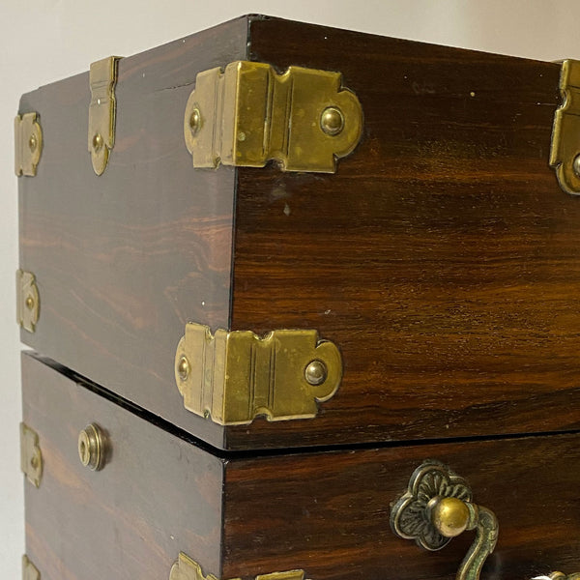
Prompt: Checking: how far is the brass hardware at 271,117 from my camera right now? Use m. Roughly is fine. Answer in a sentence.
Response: In camera coordinates, the brass hardware at 271,117 has a depth of 0.53 meters.

